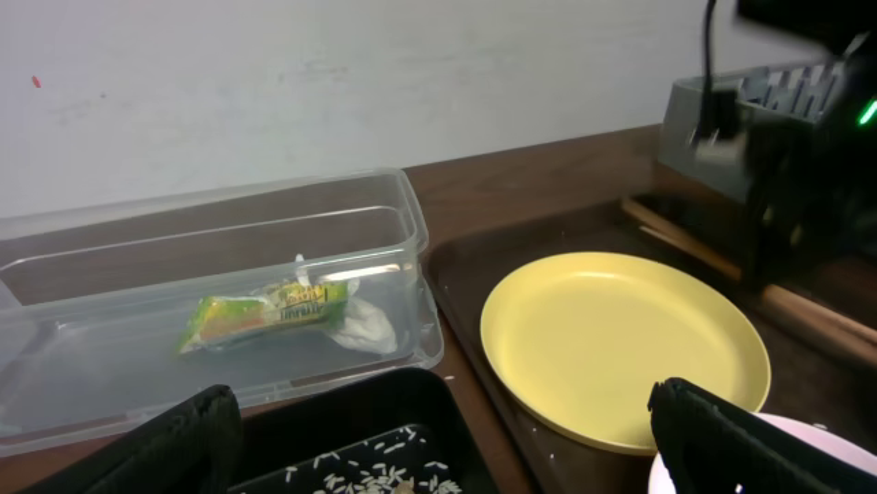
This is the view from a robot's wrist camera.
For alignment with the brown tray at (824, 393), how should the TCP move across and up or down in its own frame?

right by 24.0 centimetres, down by 13.1 centimetres

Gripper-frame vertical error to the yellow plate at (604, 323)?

down by 12.8 centimetres

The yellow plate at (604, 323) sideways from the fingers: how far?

right by 12.4 centimetres

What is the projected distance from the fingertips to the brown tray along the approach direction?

13.8 centimetres

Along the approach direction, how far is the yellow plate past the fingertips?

20.8 centimetres

